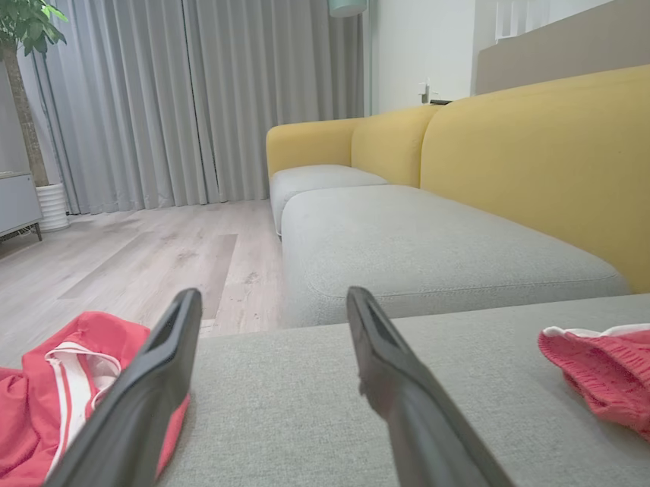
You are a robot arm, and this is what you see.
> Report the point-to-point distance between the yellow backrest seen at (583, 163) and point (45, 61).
3.99 m.
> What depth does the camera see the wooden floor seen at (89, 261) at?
1.93 m.
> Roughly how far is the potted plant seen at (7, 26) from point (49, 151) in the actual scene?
1.15 m.
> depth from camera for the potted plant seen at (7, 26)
2.32 m.
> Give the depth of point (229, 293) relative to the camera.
1.44 m.
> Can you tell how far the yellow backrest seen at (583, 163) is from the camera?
0.86 m.
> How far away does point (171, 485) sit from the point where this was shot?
0.21 m.
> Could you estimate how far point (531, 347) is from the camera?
0.36 m.
